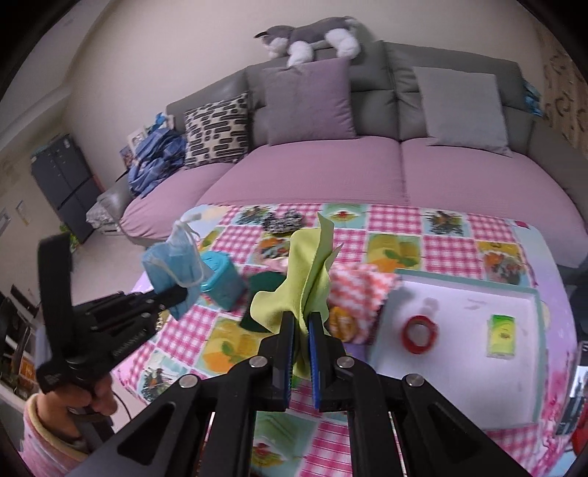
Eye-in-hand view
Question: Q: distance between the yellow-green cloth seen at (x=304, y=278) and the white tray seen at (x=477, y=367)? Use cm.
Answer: About 31.2 cm

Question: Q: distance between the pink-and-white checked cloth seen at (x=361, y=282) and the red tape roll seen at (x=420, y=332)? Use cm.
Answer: About 12.7 cm

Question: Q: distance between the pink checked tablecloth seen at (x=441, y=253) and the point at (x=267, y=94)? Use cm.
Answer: About 97.6 cm

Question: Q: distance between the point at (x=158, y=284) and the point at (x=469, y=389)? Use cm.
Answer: About 41.1 cm

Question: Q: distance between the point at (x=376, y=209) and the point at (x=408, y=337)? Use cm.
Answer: About 32.6 cm

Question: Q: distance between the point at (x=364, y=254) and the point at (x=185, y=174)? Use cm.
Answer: About 111.6 cm

